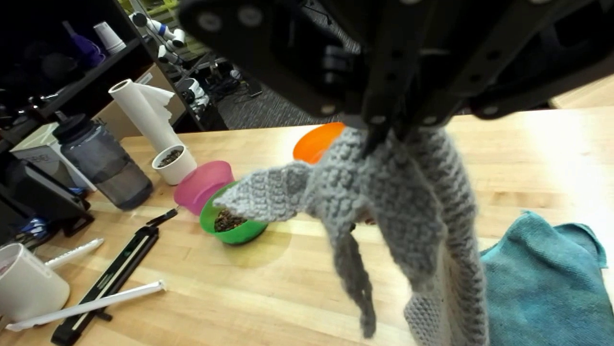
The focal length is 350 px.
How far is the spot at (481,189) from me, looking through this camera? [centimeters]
46 centimeters

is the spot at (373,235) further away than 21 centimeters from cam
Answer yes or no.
Yes

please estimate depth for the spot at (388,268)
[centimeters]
41 centimeters

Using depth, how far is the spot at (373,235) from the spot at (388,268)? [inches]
2 inches

